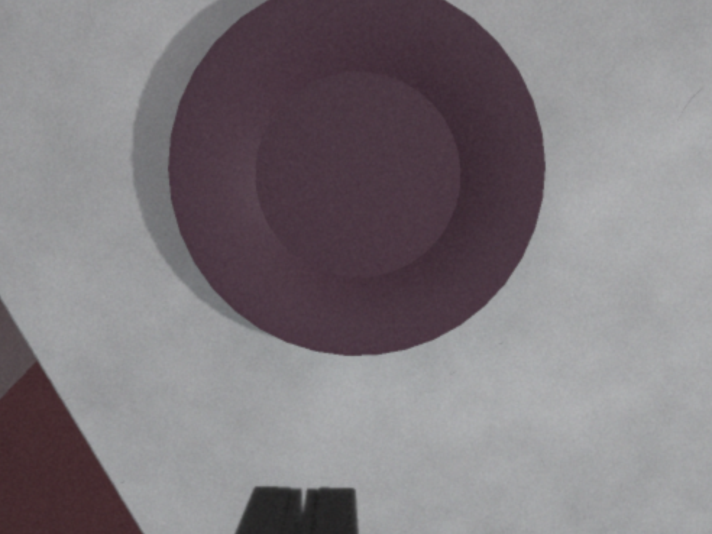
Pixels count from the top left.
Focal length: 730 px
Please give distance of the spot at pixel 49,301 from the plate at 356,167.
Estimated: 15.6 cm.
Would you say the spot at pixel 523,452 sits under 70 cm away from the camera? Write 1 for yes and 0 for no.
1
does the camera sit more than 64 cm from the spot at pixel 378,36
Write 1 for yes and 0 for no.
0
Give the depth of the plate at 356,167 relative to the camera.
Close to 32.6 cm.
